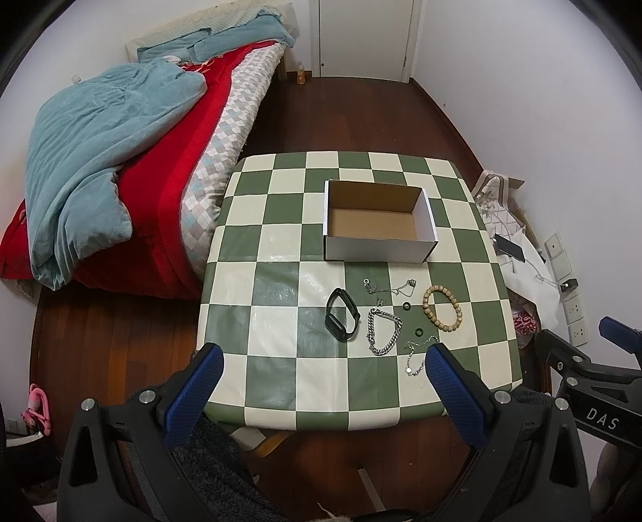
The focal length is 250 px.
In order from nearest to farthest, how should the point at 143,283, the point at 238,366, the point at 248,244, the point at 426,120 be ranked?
the point at 238,366 → the point at 248,244 → the point at 143,283 → the point at 426,120

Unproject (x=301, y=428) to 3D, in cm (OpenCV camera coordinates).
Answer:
(-3.1, 21.8, 29.5)

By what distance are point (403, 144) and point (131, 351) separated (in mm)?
1704

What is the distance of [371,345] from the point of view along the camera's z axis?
343 mm

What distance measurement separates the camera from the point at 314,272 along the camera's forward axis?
1.302 feet

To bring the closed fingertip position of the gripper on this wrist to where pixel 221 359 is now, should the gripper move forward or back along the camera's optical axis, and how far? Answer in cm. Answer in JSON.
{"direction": "back", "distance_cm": 2.7}

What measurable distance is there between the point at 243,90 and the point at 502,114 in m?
1.19

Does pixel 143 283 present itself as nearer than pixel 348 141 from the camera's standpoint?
Yes

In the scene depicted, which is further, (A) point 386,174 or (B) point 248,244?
(A) point 386,174

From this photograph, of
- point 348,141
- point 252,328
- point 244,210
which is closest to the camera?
point 252,328

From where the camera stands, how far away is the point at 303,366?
332 millimetres

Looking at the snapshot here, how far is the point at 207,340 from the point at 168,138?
577 millimetres

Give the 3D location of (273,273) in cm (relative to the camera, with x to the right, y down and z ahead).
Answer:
(-8.0, 0.1, 39.6)

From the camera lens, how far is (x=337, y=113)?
1.38 m

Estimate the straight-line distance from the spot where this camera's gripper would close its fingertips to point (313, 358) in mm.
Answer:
225

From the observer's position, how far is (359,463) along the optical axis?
58.7 cm

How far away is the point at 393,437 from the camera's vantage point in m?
0.62

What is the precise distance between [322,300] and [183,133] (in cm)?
60.2

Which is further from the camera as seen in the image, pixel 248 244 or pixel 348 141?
pixel 348 141

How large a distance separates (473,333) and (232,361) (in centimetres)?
38.8

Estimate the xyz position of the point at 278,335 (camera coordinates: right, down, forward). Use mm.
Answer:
(-66, 94, 351)

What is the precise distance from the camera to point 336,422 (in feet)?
0.97

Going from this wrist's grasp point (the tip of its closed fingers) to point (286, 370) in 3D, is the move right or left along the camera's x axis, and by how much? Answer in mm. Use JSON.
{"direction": "left", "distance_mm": 52}

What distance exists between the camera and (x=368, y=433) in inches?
24.94

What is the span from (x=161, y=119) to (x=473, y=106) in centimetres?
152.6

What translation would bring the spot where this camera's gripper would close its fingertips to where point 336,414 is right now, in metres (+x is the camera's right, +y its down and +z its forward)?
(0.019, 0.162, 0.170)

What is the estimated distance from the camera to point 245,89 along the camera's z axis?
725 millimetres
